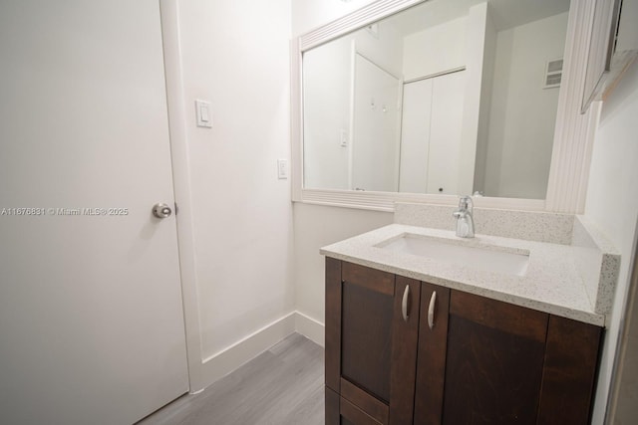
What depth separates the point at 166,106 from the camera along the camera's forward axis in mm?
1121

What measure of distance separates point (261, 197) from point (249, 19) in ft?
3.15

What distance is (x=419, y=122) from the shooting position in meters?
1.37

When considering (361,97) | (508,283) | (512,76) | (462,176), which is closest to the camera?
(508,283)

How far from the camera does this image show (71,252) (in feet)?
3.06

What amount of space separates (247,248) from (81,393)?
2.85 ft

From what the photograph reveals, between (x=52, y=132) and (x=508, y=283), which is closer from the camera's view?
(x=508, y=283)

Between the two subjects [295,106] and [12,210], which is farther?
[295,106]

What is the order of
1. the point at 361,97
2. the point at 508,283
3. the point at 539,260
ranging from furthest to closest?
the point at 361,97 → the point at 539,260 → the point at 508,283

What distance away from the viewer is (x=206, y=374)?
1360mm

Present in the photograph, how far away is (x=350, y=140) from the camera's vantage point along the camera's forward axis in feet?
5.56

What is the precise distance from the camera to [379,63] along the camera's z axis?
1.51 metres

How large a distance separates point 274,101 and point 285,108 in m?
0.10

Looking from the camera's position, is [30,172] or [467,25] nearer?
[30,172]

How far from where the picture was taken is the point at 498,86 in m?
1.04

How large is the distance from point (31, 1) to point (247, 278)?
53.7 inches

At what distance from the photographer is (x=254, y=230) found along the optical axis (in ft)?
5.06

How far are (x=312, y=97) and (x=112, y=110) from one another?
1.06 m

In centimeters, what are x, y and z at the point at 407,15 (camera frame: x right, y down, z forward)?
(43, -97, 127)

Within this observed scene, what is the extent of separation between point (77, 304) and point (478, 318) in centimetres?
132

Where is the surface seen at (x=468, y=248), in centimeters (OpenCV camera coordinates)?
(57, 14, 98)

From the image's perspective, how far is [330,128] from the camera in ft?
5.58

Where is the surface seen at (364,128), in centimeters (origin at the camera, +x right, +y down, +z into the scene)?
(29, -53, 164)
